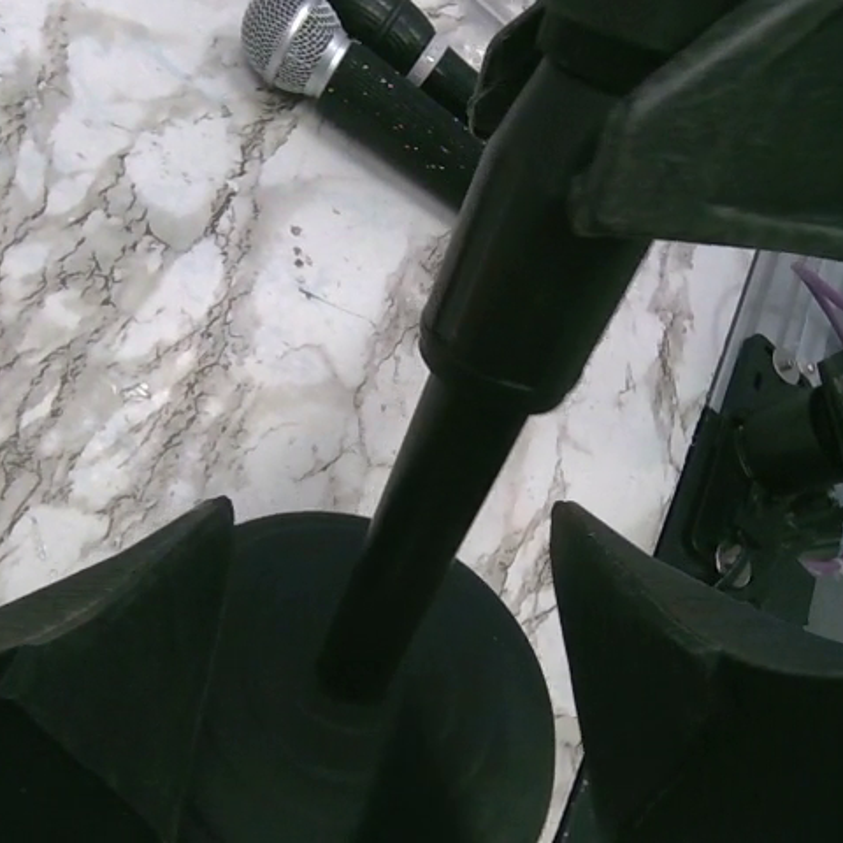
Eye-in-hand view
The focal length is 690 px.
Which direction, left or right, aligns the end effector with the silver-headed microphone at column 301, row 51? left
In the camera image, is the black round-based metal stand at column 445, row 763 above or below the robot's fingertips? below
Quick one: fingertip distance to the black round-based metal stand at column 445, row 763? 5.8 cm
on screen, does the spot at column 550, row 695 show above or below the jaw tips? below
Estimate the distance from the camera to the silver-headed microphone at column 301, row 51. 34.3 cm
